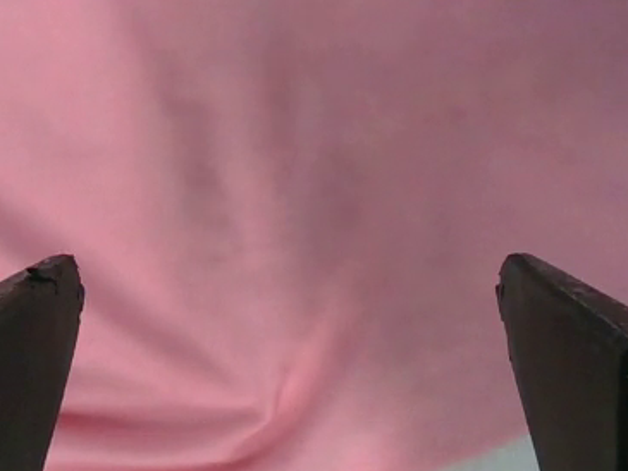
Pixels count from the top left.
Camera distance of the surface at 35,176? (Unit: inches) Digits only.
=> 8.8
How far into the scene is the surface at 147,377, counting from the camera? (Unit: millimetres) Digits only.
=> 228
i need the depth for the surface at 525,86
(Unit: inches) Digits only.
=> 6.8
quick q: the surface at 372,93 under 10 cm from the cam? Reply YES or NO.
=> NO
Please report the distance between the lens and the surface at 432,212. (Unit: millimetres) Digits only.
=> 187
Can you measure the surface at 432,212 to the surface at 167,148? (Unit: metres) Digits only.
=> 0.075
